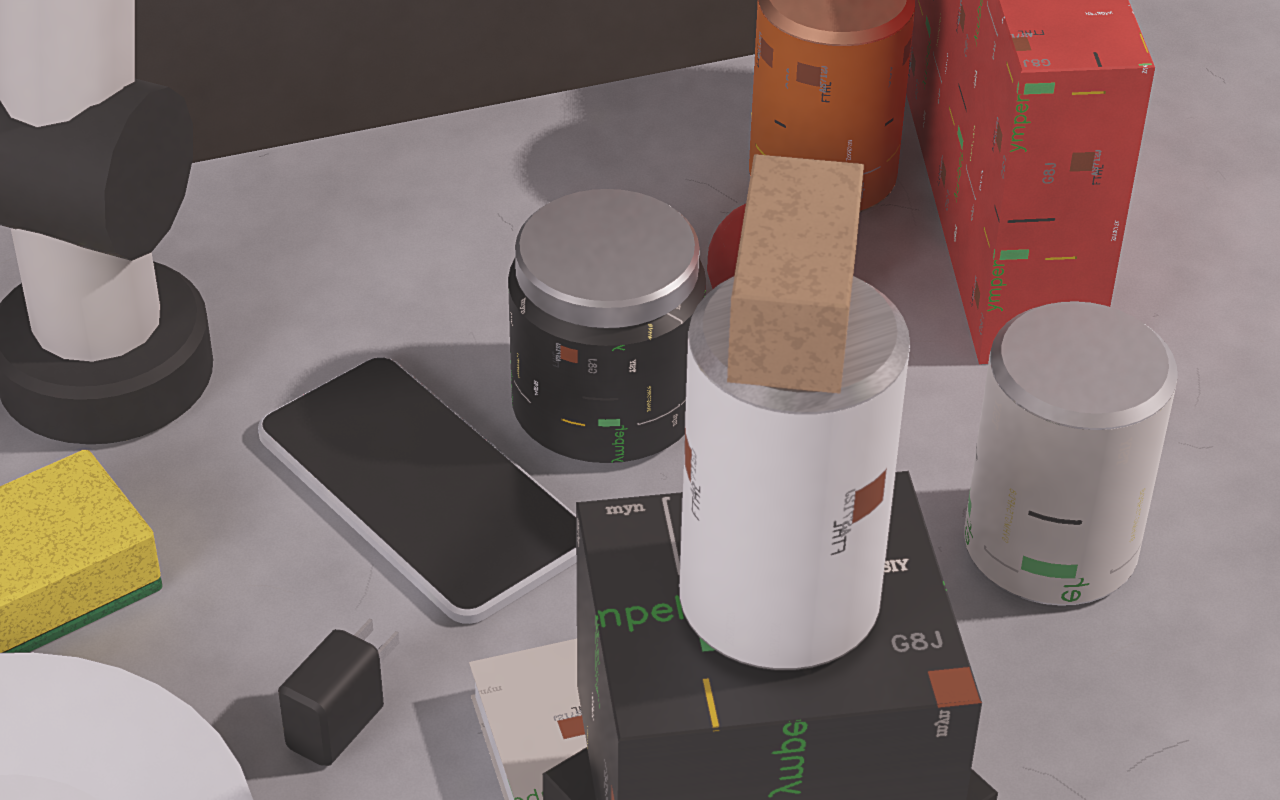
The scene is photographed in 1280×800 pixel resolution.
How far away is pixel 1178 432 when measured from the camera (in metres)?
1.117

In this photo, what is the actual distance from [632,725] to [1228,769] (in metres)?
0.304

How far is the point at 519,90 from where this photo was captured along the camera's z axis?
5.516ft

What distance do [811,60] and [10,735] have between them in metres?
0.472

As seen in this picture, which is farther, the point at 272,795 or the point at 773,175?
the point at 272,795

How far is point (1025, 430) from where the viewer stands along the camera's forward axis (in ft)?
3.212

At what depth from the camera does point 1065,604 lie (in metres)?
1.035

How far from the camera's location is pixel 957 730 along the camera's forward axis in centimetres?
80.5

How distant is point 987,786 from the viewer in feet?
2.940

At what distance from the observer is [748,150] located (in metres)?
1.263

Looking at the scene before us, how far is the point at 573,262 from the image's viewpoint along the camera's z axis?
1.050m

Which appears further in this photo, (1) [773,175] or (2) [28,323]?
(2) [28,323]

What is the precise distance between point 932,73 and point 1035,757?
15.23 inches

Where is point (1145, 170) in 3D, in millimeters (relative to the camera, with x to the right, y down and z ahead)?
(254, -115, 1255)

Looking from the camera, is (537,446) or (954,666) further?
(537,446)

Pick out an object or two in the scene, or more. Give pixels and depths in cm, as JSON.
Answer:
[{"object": "can", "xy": [833, 85], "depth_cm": 116.5}, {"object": "box", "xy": [756, 717], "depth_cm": 79.0}]

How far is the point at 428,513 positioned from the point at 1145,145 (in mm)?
442

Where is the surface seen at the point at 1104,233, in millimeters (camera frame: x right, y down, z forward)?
(204, -73, 1099)
